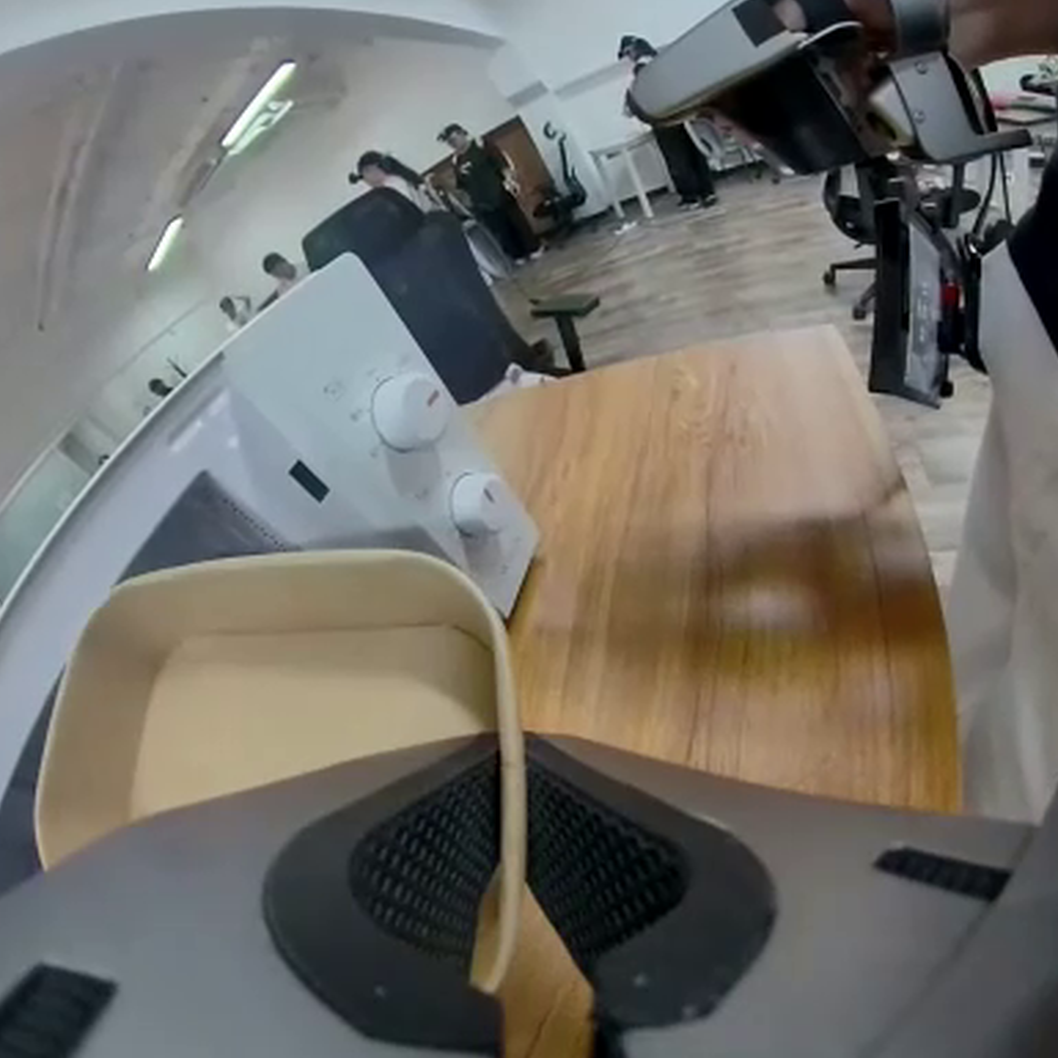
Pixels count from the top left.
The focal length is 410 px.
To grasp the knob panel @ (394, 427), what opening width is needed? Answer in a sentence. That'd be about 41 mm.
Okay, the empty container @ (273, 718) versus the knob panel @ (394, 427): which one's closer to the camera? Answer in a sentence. The empty container is nearer the lens.
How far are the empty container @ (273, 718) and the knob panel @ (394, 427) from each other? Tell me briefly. Approximately 142 mm.
